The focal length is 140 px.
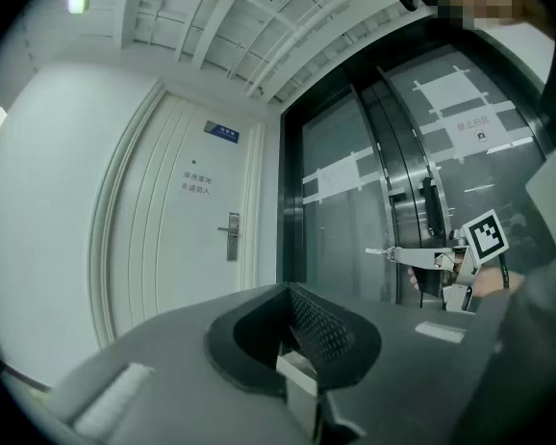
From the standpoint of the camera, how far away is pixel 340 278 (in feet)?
2.682

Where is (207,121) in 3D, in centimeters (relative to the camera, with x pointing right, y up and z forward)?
(-59.1, 80.5, 96.9)

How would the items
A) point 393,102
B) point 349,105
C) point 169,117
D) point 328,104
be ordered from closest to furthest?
point 393,102 → point 169,117 → point 349,105 → point 328,104

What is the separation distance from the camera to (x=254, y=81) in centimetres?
119.9

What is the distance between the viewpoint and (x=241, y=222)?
104.7 centimetres

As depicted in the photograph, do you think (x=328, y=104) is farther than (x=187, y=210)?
Yes

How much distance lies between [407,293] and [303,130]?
1560 mm

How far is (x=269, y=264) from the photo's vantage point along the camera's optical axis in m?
1.104

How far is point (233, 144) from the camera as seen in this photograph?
1.088 meters

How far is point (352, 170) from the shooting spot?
83.1 centimetres

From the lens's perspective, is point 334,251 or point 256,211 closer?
point 334,251

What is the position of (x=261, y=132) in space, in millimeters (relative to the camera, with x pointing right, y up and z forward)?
(-171, 847, 1221)

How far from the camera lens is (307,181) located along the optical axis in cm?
116.9

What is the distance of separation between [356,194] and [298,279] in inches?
29.85

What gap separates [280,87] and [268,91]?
14.2 centimetres

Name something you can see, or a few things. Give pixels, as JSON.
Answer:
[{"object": "key", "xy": [377, 251]}]

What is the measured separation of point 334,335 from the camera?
6.1 centimetres

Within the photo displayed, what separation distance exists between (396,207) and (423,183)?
6.97 inches
